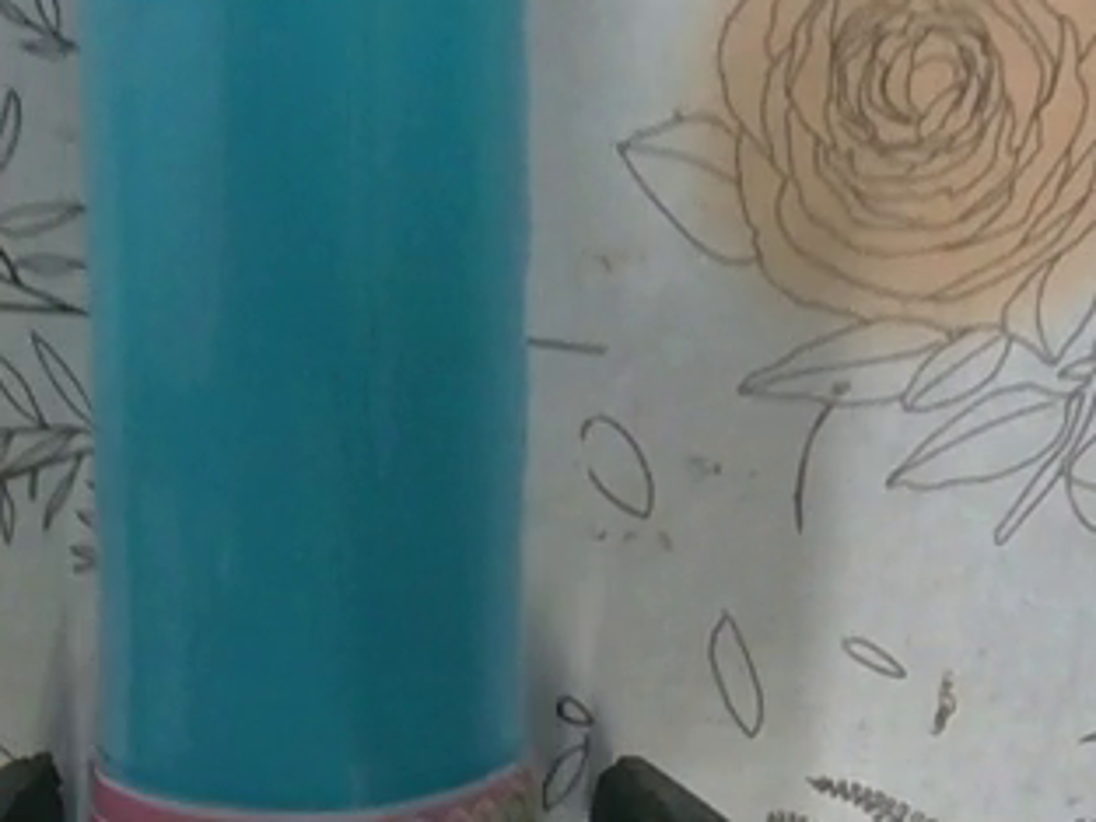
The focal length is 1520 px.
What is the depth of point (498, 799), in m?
0.126
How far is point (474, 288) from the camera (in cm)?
11.8
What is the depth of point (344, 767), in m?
0.119
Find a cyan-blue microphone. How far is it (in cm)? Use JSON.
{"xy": [306, 383], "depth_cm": 11.4}
